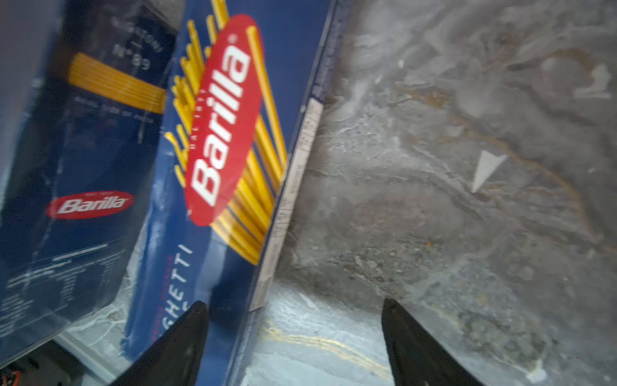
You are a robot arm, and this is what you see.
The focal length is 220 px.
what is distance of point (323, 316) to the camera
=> ~12.5 cm
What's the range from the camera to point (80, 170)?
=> ~10.3 cm
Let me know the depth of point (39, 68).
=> ~7.8 cm
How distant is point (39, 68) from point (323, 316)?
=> ~16.3 cm
